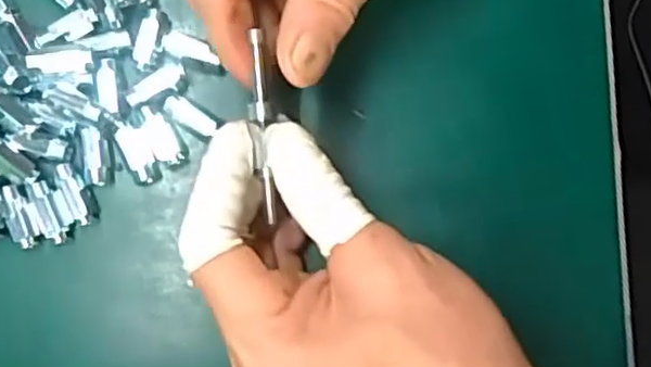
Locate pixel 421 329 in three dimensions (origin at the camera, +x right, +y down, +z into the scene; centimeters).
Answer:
(2.8, 4.4, 22.8)

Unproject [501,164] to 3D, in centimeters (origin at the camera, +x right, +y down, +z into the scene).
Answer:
(6.8, -0.9, 29.5)

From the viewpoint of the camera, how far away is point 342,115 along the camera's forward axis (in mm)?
296

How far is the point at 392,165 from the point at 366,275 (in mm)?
75

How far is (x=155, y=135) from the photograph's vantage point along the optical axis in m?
0.289

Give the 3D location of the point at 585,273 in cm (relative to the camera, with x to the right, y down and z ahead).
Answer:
(9.6, 3.2, 28.8)

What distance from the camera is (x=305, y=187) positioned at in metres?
0.249

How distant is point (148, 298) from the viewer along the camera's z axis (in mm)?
293

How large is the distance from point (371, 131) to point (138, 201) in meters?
0.103

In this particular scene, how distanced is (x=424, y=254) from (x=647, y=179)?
276 mm

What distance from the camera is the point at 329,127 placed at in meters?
0.296

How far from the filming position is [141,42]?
11.37 inches

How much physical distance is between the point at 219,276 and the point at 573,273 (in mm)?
141

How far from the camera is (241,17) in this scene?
250 mm

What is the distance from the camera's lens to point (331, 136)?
0.295 metres

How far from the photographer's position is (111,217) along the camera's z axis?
0.967ft
